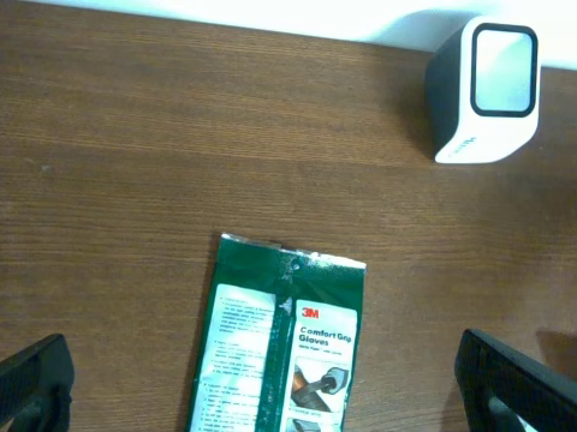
farther from camera: the scanner at (488, 89) or the spot at (404, 65)? -> The spot at (404, 65).
Find the distance between the spot at (435, 64) and the camera. No need to be exact. Write numbers in words. -> Seventeen inches.
What's the range from the camera to the spot at (444, 324)? No need to be exact. Write numbers in words. -> Fifteen inches.
I'd like the distance from the camera to the spot at (354, 333). No need to be exact. Write numbers in words. -> Fourteen inches.
